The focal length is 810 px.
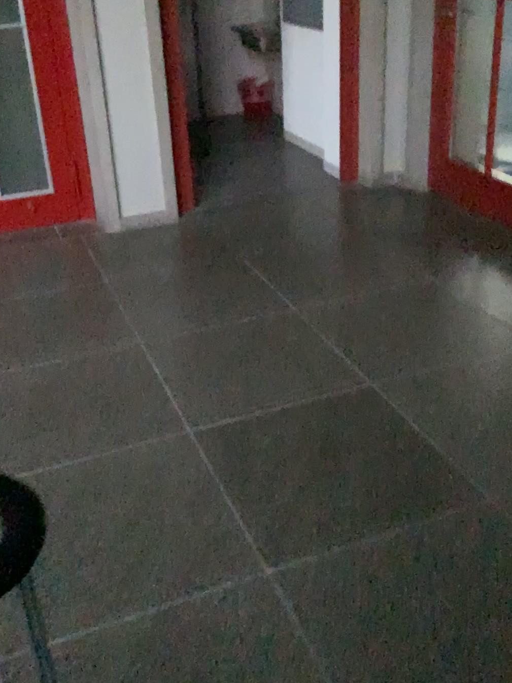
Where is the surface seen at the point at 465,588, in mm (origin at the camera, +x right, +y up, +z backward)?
(510, -599, -2022)

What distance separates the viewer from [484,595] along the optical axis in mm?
1999

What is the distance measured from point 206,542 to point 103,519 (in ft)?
1.02

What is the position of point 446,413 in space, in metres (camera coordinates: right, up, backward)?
(0.62, -0.23, -2.69)

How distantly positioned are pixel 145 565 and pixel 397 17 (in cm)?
358

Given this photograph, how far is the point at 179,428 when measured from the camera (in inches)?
106

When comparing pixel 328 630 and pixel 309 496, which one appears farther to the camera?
pixel 309 496

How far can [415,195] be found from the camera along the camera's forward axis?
15.4 ft

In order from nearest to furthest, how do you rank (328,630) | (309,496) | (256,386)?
(328,630)
(309,496)
(256,386)

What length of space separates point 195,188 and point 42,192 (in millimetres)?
914

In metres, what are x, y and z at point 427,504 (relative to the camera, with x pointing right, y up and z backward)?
(0.48, -0.45, -2.30)

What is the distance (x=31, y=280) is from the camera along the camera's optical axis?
383 centimetres

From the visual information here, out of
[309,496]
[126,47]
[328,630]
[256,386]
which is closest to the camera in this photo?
[328,630]

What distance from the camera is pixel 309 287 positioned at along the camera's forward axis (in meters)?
3.63

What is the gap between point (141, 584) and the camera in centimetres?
209

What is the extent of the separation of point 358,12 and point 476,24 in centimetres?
79

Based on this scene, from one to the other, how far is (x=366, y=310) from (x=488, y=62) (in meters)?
1.64

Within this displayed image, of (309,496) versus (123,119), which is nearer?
(309,496)

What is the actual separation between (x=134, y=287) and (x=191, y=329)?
53cm

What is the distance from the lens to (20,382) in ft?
9.84

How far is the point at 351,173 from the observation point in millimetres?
4931

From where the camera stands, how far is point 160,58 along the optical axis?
165 inches

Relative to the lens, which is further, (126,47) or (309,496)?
(126,47)
